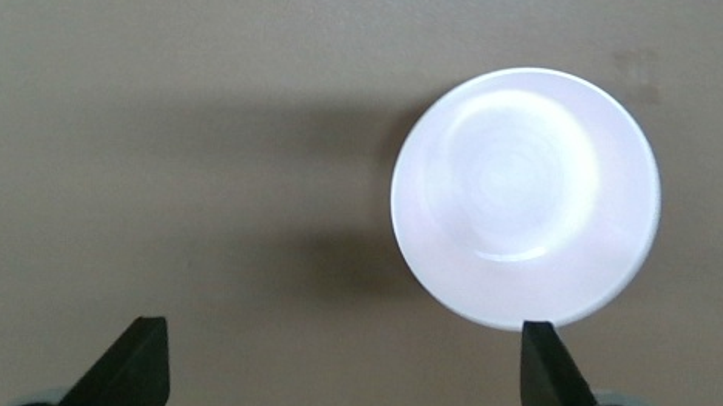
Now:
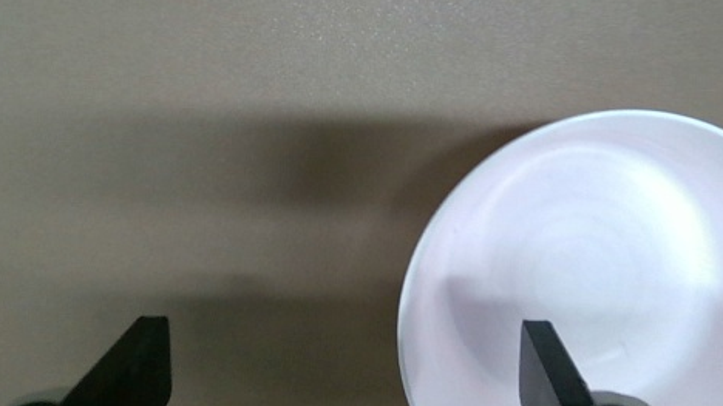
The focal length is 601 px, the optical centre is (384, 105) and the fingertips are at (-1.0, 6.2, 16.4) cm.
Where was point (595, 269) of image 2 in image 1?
[520, 173]
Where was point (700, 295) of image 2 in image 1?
[586, 190]
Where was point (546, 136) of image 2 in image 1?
[483, 84]
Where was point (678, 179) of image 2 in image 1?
[572, 115]
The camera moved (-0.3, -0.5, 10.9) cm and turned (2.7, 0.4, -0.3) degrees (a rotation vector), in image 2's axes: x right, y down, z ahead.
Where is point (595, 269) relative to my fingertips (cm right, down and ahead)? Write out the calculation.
In image 1: (520, 173)
Lens distortion: small
Without the rotation = (520, 173) rotated by (-2.7, -0.4, 0.3) degrees = (516, 202)
Shift in x = 516 - 595 = -79 px
Pixels from centre = 516 - 384 = 132 px
Depth = (focal length · move right - pixels from centre · move ahead) / shift = (601 · (-0.3) - 132 · 10.9) / (-79) = (-180.3 - 1438.8) / (-79) = -1619.1 / (-79) = 20.5 cm
Right of the camera = (x - centre x) · depth / focal length = (595 - 384) · 20.5 / 601 = 7.2 cm
Down from the camera = (y - centre y) · depth / focal length = (269 - 105) · 20.5 / 601 = 5.6 cm
Offset = (right, down, depth) - fingertips = (7.2, 5.6, 20.5) - (-1.0, 6.2, 16.4) = (8.2, -0.6, 4.1) cm
Between the fingers? no
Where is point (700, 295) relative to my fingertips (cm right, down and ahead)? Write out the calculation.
In image 1: (586, 190)
Lens distortion: small
Without the rotation = (586, 190) rotated by (-2.7, -0.4, 0.3) degrees = (582, 220)
Shift in x = 582 - 700 = -118 px
Pixels from centre = 582 - 384 = 198 px
Depth = (focal length · move right - pixels from centre · move ahead) / shift = (601 · (-0.3) - 198 · 10.9) / (-118) = (-180.3 - 2158.2) / (-118) = -2338.5 / (-118) = 19.8 cm
Right of the camera = (x - centre x) · depth / focal length = (700 - 384) · 19.8 / 601 = 10.4 cm
Down from the camera = (y - centre y) · depth / focal length = (295 - 105) · 19.8 / 601 = 6.3 cm
Offset = (right, down, depth) - fingertips = (10.4, 6.3, 19.8) - (-1.0, 6.2, 16.4) = (11.4, 0.1, 3.4) cm
Between the fingers? no
